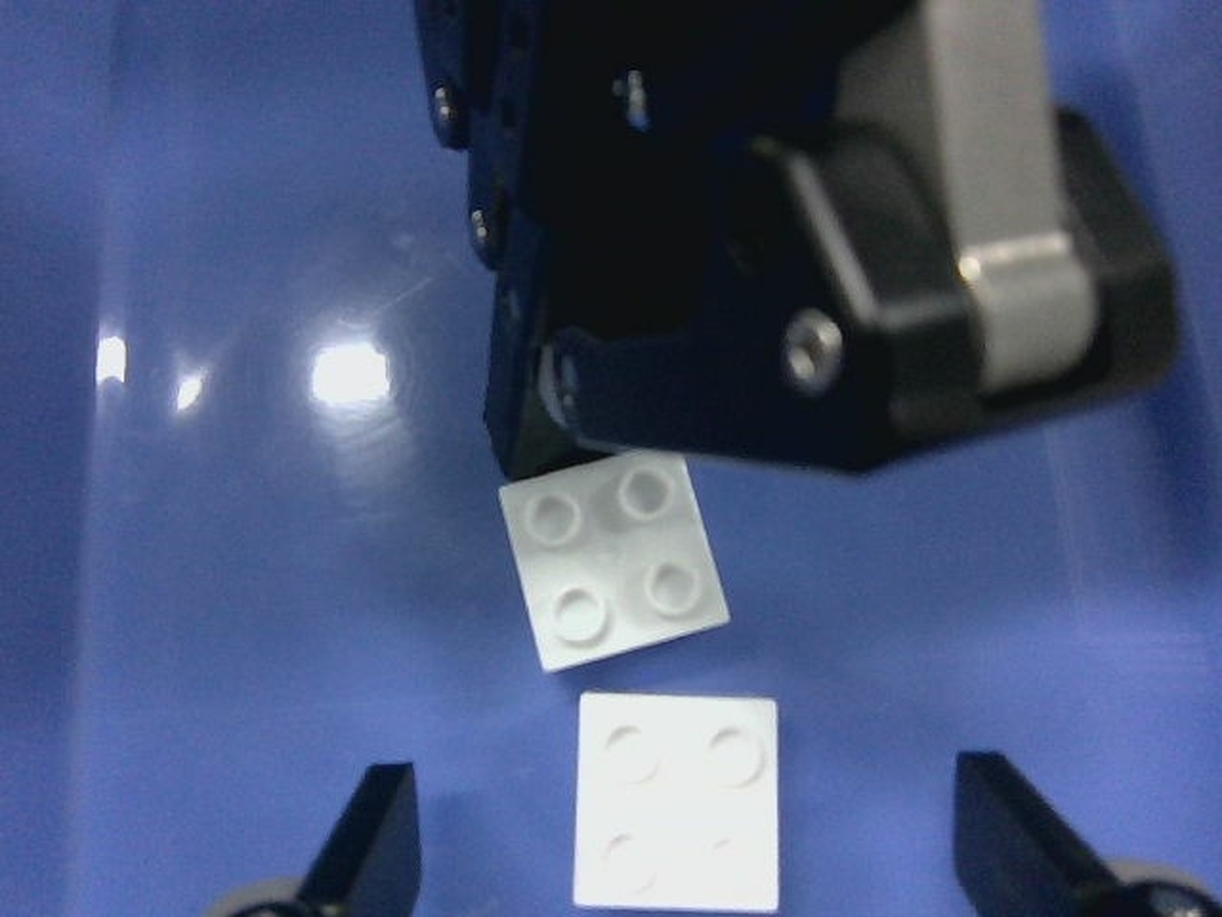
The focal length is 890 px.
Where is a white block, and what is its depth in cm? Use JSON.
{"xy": [676, 772], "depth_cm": 14.0}
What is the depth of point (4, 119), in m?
0.168
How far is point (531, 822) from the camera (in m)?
0.157
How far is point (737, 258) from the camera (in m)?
0.064
